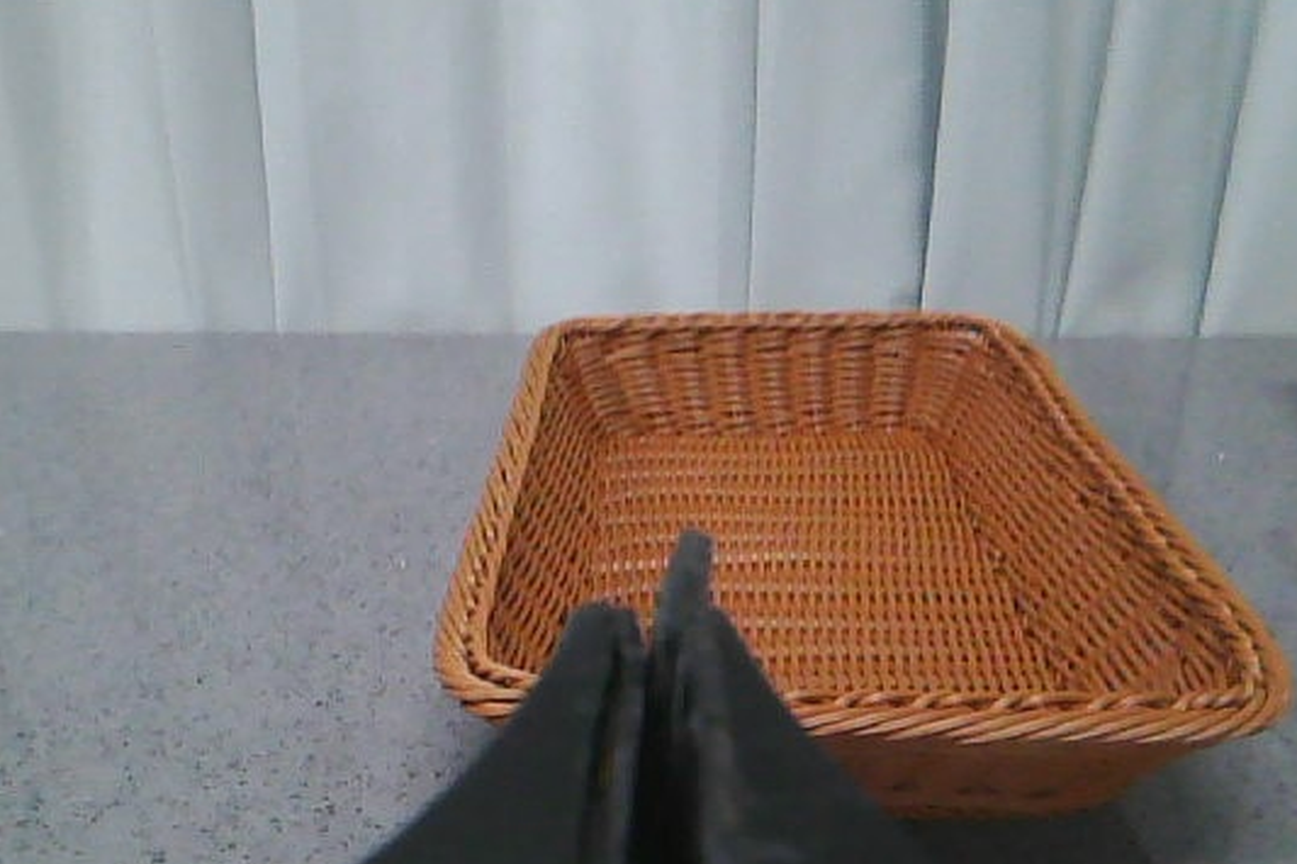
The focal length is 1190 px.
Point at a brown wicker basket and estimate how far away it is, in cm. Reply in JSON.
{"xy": [855, 536], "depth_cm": 51.2}
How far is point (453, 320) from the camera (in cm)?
80.7
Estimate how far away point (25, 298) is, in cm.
79.1
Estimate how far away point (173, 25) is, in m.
0.717
